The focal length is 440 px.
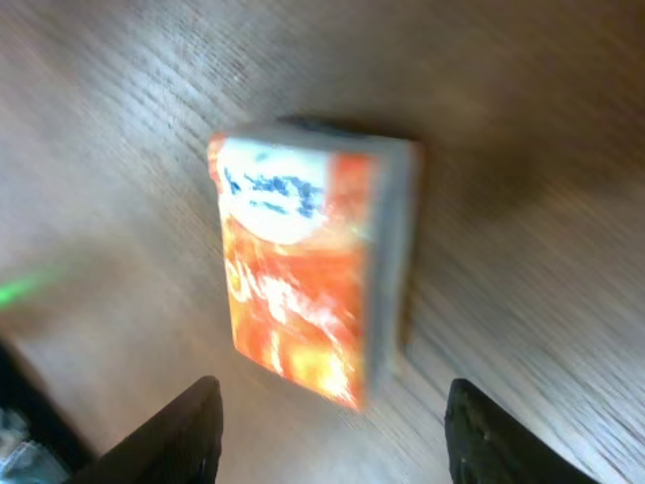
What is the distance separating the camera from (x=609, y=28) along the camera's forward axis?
0.084 meters

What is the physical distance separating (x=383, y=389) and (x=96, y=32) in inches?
6.61

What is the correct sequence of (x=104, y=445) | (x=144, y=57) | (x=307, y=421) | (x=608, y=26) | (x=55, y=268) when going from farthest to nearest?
1. (x=104, y=445)
2. (x=55, y=268)
3. (x=307, y=421)
4. (x=144, y=57)
5. (x=608, y=26)

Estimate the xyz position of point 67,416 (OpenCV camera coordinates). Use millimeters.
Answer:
(-204, 140, 352)

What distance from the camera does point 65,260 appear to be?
248mm

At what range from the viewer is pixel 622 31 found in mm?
83

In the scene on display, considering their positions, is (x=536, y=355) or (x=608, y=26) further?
(x=536, y=355)

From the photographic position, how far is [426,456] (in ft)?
0.508

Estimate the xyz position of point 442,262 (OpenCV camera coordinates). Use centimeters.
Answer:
(3.4, 0.6, 12.3)

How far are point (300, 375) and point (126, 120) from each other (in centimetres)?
12.1

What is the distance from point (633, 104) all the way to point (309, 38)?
3.11 inches

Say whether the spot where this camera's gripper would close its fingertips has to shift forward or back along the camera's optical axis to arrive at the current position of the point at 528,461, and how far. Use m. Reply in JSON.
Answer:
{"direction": "back", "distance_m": 0.035}

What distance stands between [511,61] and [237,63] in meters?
0.080

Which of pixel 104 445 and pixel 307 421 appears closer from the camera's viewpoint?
pixel 307 421

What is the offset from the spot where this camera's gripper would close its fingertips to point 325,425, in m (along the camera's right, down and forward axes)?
(0.000, 0.040, 0.083)

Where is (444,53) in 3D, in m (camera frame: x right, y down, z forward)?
(0.029, -0.045, 0.102)

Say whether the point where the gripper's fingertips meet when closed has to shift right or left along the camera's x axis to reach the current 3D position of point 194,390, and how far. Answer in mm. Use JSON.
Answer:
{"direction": "left", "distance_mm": 27}

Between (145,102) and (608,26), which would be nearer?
(608,26)

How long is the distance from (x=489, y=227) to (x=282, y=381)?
0.365 feet

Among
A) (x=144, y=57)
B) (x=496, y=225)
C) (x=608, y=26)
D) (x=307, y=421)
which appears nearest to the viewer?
(x=608, y=26)

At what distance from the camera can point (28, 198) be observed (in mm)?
243

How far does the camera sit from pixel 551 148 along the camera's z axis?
97mm

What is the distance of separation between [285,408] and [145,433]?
128 millimetres

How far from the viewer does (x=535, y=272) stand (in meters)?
0.110

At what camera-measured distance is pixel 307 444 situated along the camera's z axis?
0.191m

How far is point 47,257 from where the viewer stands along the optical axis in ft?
0.847

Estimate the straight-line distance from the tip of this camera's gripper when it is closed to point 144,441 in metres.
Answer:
0.041
